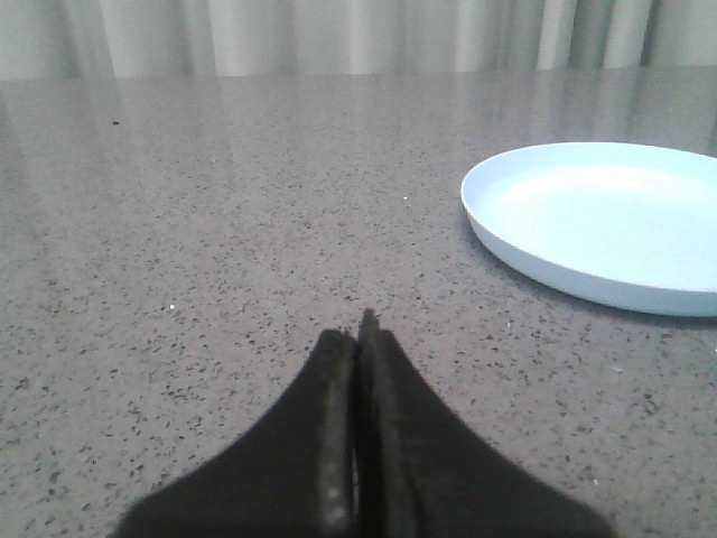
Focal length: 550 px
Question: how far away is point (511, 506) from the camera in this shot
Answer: It's about 62 mm away.

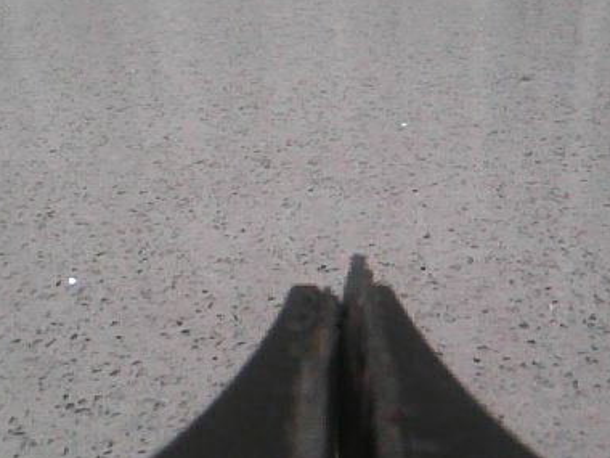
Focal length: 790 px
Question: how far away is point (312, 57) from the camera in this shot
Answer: It's about 440 mm away.

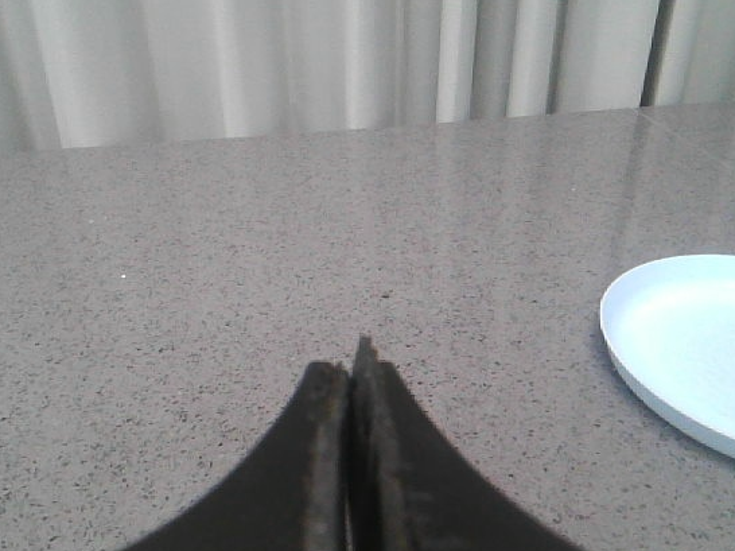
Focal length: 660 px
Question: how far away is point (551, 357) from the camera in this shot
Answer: It's about 387 mm away.

